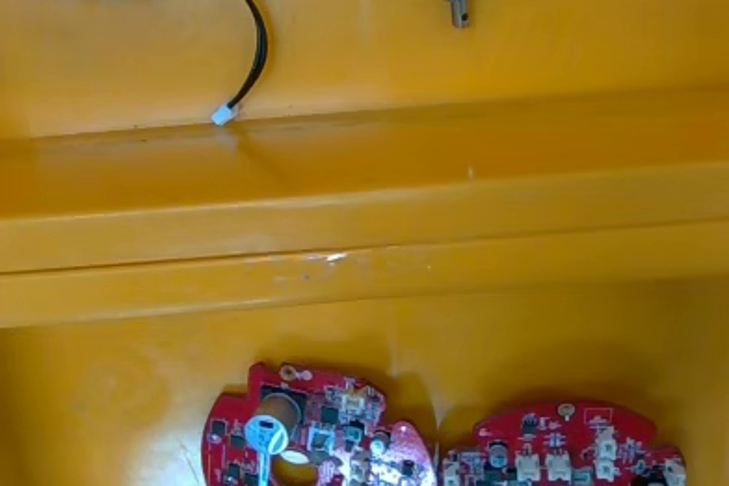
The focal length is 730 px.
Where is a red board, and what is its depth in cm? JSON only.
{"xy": [519, 459], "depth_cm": 26.5}
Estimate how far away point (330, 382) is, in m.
0.262
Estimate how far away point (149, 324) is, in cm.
26.6
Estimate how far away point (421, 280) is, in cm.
18.7
